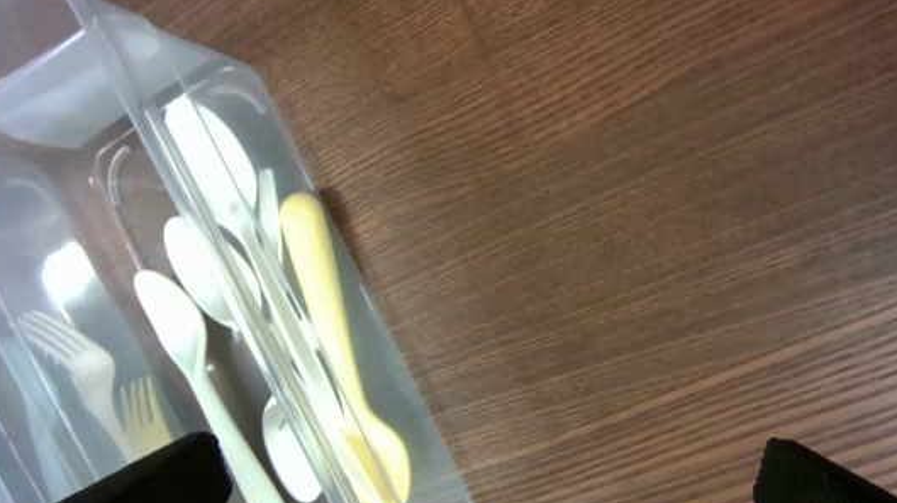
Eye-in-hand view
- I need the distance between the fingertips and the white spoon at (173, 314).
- Measured at the fingertips, my distance to the white spoon at (173, 314) is 231 mm.
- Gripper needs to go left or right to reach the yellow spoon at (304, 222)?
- The yellow spoon at (304, 222) is positioned to the gripper's left.
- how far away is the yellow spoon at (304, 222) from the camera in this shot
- The yellow spoon at (304, 222) lies at roughly 247 mm from the camera.
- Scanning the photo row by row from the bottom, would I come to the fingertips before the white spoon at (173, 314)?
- Yes.
